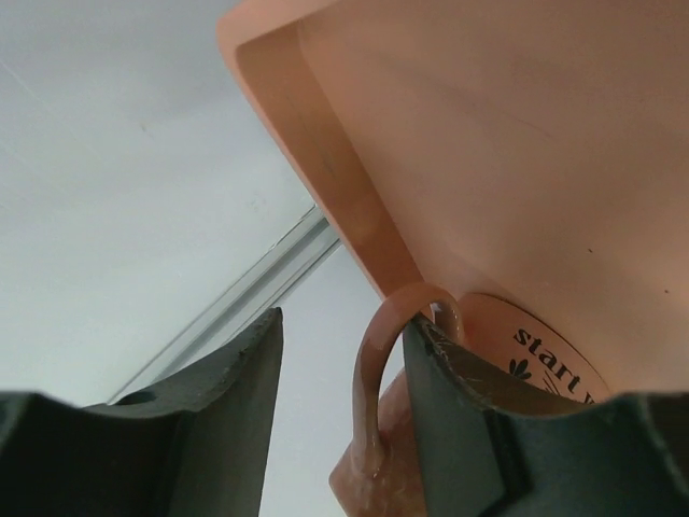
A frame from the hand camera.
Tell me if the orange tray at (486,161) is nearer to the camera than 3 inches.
No
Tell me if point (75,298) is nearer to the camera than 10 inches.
Yes
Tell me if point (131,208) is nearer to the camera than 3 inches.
No
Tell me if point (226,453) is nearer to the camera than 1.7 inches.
No
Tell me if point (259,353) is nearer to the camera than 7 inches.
Yes
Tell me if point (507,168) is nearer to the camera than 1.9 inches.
No
